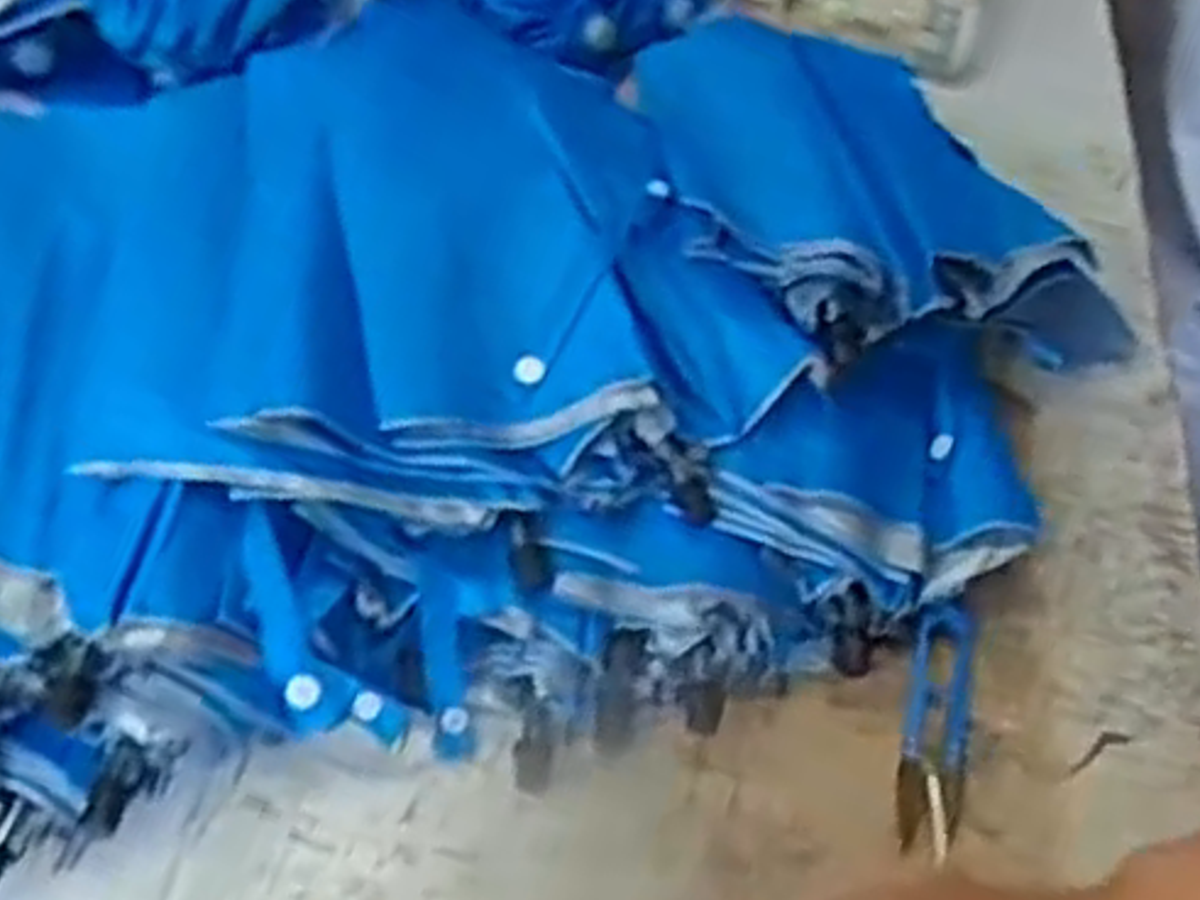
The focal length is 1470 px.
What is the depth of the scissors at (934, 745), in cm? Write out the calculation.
Opposite edges: (961, 596), (933, 859)
Physical span parallel to the image plane ≈ 10.8 cm
Span in the image = sqrt((961 - 933)^2 + (859 - 596)^2) = 264 px
Depth = focal length * physical span / span in the image = 1470 * 10.8 / 264 = 60.1 cm
